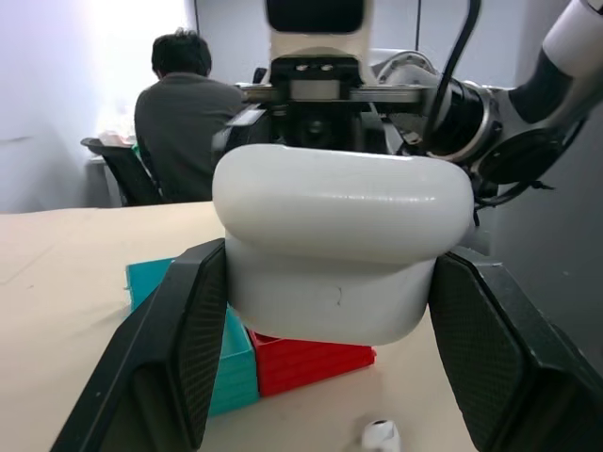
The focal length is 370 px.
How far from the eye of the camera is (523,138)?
283 mm

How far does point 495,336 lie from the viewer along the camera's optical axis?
0.210ft

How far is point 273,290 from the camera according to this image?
0.297 feet

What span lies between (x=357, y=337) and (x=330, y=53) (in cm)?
11.8

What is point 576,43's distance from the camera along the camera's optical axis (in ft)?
0.81

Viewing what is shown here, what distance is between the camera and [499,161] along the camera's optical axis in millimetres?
291

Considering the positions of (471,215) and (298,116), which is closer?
(471,215)

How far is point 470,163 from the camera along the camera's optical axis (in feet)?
0.98

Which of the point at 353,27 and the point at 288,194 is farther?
the point at 353,27

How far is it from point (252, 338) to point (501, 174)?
238 millimetres

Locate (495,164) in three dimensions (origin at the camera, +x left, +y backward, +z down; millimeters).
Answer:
(-161, -294, -51)

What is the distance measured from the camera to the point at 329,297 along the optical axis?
89 millimetres

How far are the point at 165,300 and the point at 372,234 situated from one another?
0.138ft

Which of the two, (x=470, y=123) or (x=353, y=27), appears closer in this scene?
(x=353, y=27)

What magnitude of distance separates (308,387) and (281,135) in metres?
0.16

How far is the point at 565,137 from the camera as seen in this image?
279 millimetres

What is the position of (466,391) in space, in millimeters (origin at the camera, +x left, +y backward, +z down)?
(-34, -73, 33)

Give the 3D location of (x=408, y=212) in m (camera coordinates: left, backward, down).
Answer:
(-0.022, -0.072, -0.003)

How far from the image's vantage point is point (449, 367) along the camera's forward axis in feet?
0.26

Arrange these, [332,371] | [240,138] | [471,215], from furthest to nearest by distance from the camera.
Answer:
[332,371] → [240,138] → [471,215]

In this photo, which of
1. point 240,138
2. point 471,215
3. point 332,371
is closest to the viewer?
point 471,215

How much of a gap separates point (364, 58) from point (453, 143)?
15.2 centimetres

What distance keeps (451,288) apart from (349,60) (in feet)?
0.35
